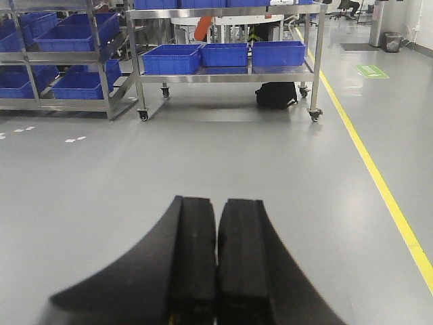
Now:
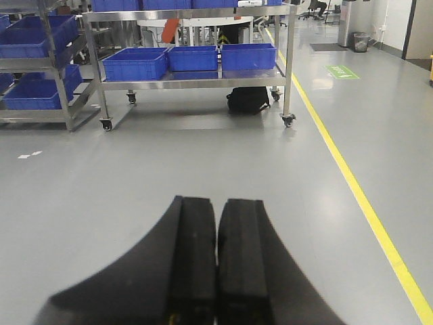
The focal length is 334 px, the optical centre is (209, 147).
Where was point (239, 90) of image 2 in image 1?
[267, 86]
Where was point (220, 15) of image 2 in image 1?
[251, 14]
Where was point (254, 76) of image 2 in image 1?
[282, 72]
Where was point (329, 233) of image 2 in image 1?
[353, 225]
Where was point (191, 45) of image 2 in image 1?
[222, 42]
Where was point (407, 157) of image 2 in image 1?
out of view
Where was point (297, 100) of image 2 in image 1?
[324, 96]
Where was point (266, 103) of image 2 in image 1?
[294, 99]
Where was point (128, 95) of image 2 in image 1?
[162, 89]
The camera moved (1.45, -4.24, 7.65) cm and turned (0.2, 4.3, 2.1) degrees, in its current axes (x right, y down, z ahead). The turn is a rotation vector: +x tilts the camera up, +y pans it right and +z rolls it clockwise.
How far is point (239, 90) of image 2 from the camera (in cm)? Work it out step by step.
Match in image 1: (267, 86)
Lens distortion: small
Corrected for the turn = (267, 86) rotated by (-0.2, -4.3, -2.1) degrees = (239, 86)
Parallax in y = 86 − 90 = -4 px, too small to triangulate
Depth ≈ 290.0 cm
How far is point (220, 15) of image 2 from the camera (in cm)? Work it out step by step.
Match in image 1: (251, 14)
Lens distortion: small
Corrected for the turn = (251, 14) rotated by (-0.2, -4.3, -2.1) degrees = (221, 15)
Parallax in x = 221 − 220 = 1 px, too small to triangulate
Depth ≈ 231.5 cm
